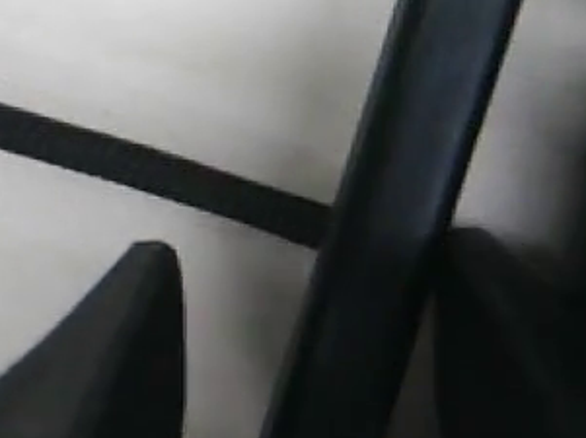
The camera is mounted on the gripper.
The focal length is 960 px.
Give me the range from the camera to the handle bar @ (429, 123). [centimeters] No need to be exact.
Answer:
11 cm.
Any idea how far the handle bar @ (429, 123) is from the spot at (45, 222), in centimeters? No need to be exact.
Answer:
7 cm.
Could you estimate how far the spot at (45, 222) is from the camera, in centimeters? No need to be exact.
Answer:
16 cm.
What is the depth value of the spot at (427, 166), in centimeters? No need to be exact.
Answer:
11 cm.
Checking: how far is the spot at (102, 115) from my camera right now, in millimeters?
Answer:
156 mm.
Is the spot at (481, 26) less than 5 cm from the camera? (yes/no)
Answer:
No.
